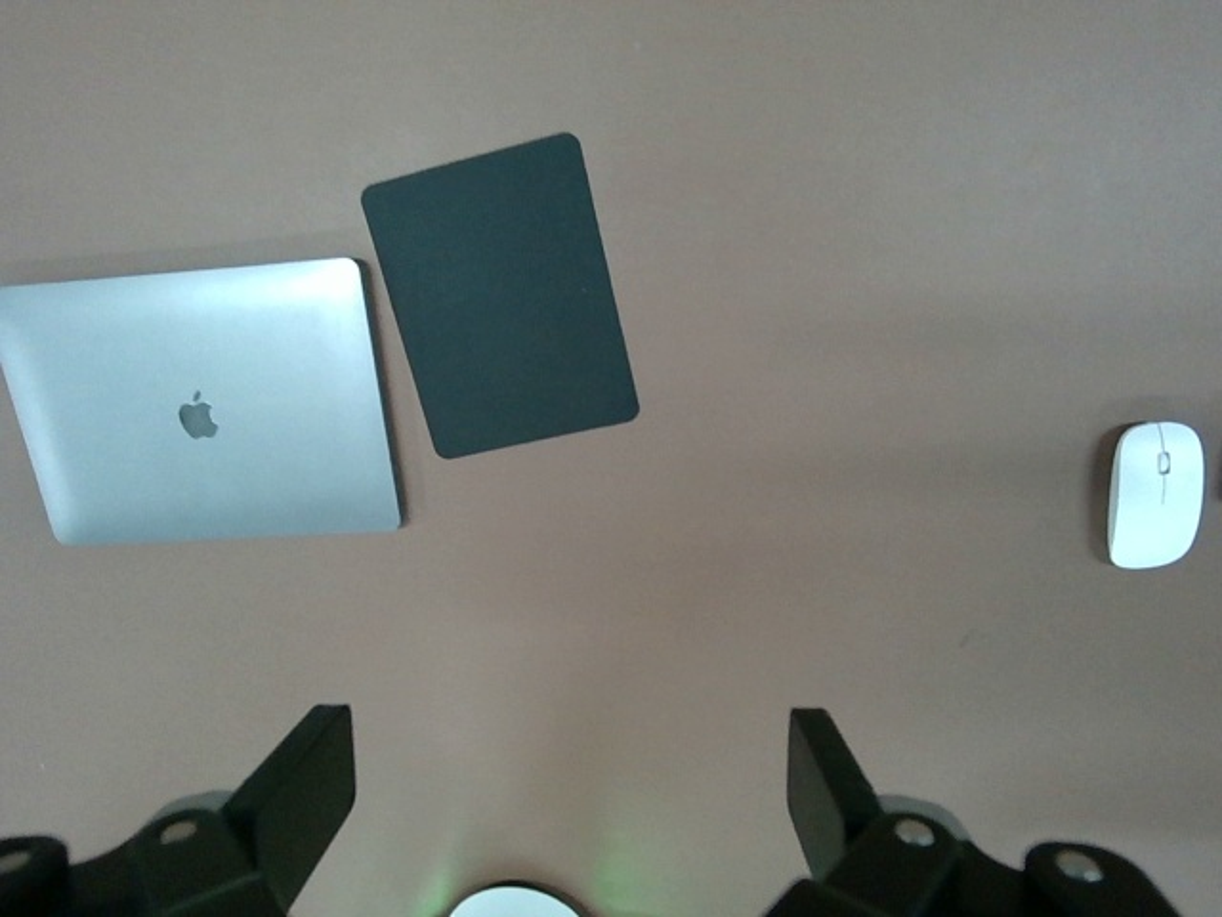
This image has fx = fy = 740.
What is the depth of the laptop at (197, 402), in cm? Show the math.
True size ~ 21.3 cm
Edges: (186, 271), (210, 538)
Size in pixels = sqrt((210 - 186)**2 + (538 - 271)**2) = 268 px
Depth = focal length * true size / size in pixels = 740 * 21.3 / 268 = 58.8 cm
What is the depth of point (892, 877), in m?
0.095
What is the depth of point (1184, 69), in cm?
47.4
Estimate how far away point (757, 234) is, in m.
0.519
